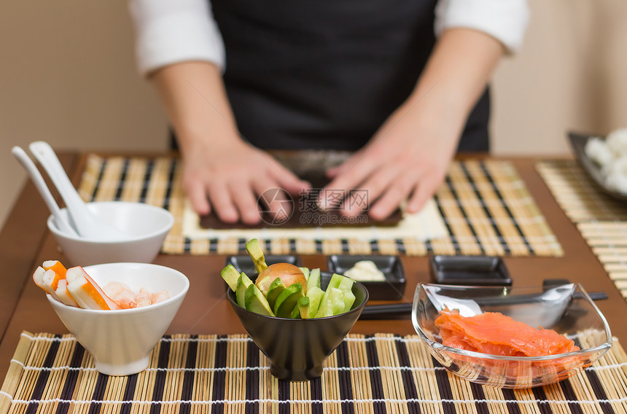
Is the chopstick seen at [407, 307]'s width under 2 cm? Format: JSON
=> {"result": true}
Whats the length of the chopstick seen at [407, 307]
I need it in centimeters. Roughly is fine. Format: JSON
=> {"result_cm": 21}
how long is the smoked salmon slice seen at [499, 335]
I need it in centimeters. Roughly is fine. Format: JSON
=> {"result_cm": 11}
